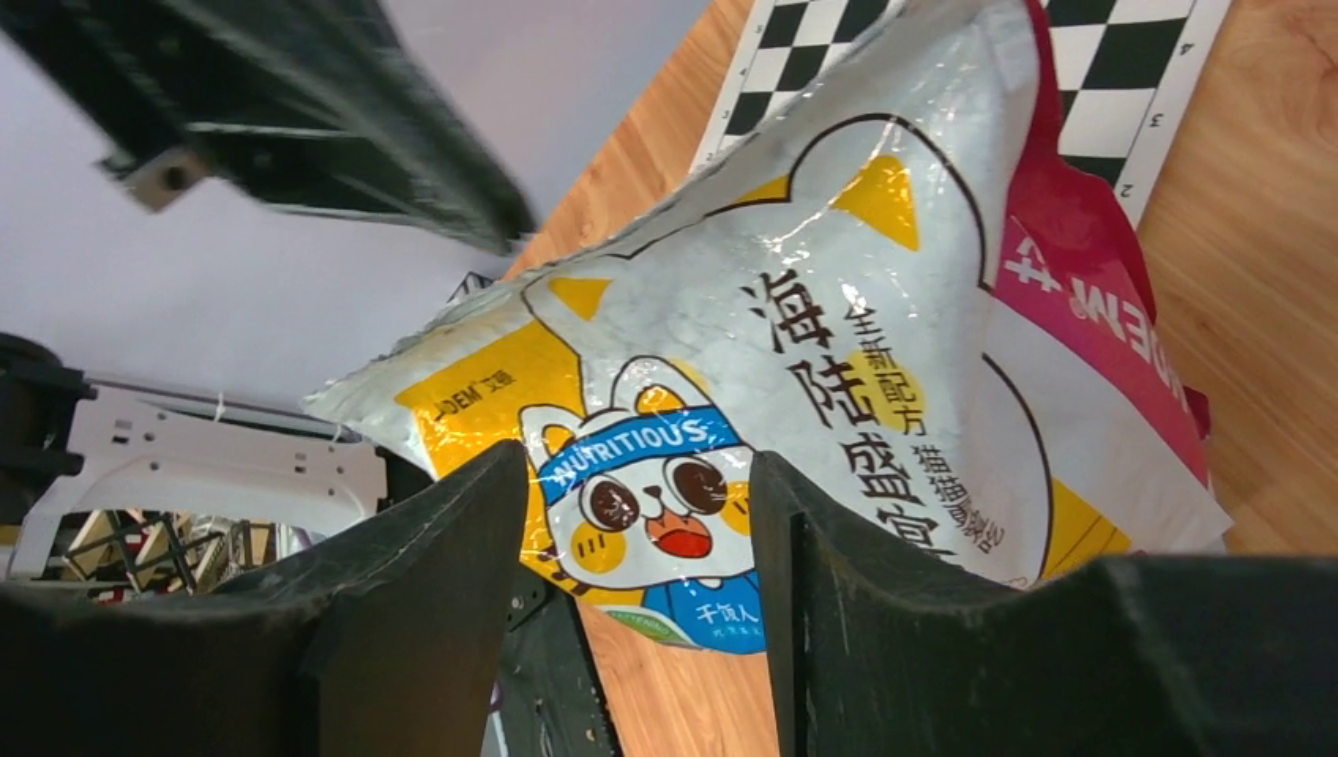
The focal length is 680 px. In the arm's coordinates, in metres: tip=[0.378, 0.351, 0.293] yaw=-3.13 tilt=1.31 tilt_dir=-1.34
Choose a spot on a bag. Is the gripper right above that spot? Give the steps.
Bag: at (867, 311)
Spot straight below the gripper: (1010, 548)
Offset right in the image ≈ 0.039 m (measured in the arm's xy plane; from this camera angle, the point appears left of the landing spot)
Offset up in the image ≈ 0.037 m
Image right, in the arm's axes = (cos(yaw), sin(yaw)) = (cos(-3.13), sin(-3.13)) = (-1.000, -0.012)
Image up, in the arm's axes = (-sin(yaw), cos(yaw)) = (0.012, -1.000)
Move = offset right × image right + offset up × image up = 0.039 × (-1.000, -0.012) + 0.037 × (0.012, -1.000) = (-0.039, -0.037) m
Target = tip + move = (0.378, 0.351) + (-0.039, -0.037) = (0.339, 0.314) m
Distance to move = √((-0.039)² + (-0.037)²) = 0.054 m
Lined up (within 0.02 m)? 0.054 ≥ 0.02, so no
